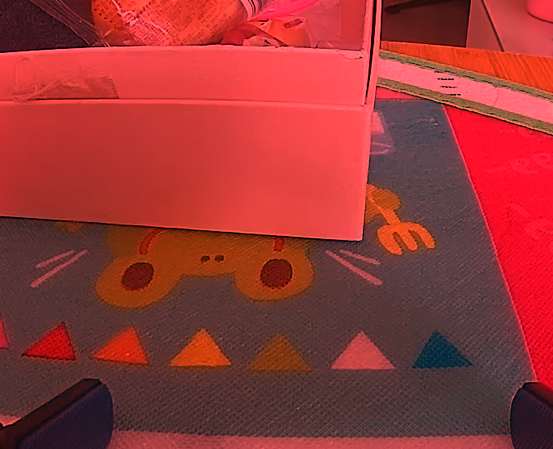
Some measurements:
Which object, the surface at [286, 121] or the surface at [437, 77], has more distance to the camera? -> the surface at [437, 77]
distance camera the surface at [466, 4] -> 2.191 m
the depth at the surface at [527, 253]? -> 0.201 m
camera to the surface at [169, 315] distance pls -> 0.184 m
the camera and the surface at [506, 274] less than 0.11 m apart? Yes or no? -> no
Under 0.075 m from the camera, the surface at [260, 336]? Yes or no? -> no
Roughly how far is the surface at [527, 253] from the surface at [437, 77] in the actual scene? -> 0.153 m
